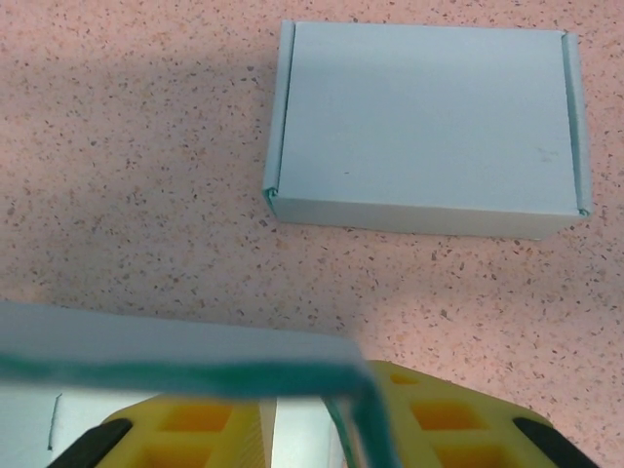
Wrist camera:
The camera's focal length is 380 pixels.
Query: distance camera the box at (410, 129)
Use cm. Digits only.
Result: 18.7
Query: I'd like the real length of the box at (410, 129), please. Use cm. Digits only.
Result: 15.4
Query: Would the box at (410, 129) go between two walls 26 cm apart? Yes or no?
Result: Yes
